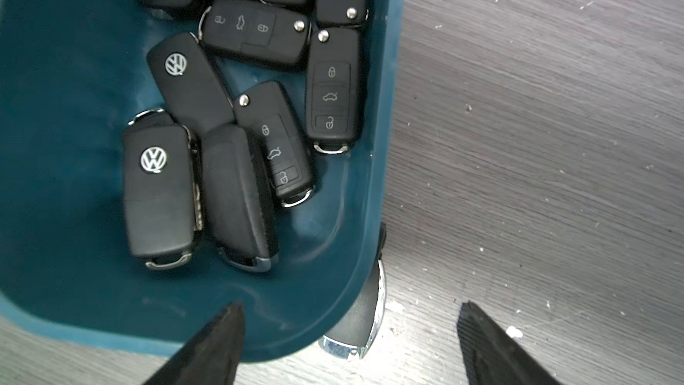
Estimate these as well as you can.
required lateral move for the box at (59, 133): left
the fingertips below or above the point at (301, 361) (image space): above
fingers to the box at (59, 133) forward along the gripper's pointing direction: 0.049 meters
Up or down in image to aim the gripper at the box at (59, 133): up
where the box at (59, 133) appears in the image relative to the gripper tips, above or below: above
